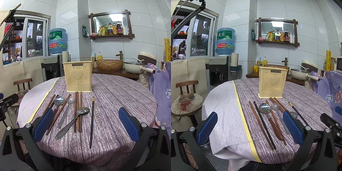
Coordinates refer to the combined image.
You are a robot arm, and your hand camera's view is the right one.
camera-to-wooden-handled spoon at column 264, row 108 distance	29.1 centimeters.
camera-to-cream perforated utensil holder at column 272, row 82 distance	38.9 centimeters.
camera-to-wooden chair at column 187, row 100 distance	47.0 centimeters.
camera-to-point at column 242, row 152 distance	13.6 centimeters.
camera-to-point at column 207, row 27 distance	80.9 centimeters.
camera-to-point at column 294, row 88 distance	61.1 centimeters.
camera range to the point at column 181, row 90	52.7 centimeters.
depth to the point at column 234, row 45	106.7 centimeters.
